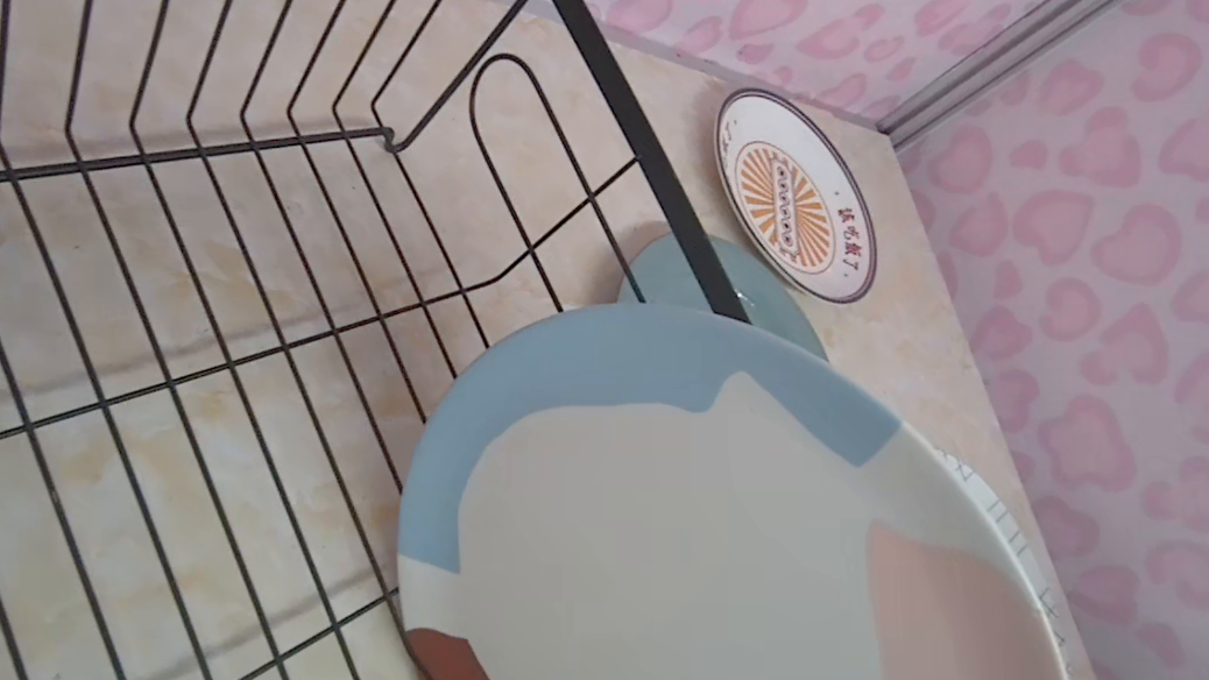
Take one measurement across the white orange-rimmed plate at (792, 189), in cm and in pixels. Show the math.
Real span ≈ 20.2 cm
Edges: (728, 97), (861, 296)
Apparent span = √((861 - 728)² + (296 - 97)²) = 239 px
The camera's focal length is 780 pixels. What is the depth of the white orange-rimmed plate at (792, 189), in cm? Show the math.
Depth = focal length × real span / apparent span = 780 × 20.2 / 239 = 65.9 cm
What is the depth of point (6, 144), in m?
0.342
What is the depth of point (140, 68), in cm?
39.4
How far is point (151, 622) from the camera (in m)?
0.309
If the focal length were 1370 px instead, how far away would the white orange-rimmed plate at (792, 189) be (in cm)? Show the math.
Depth = focal length × real span / apparent span = 1370 × 20.2 / 239 = 115.8 cm
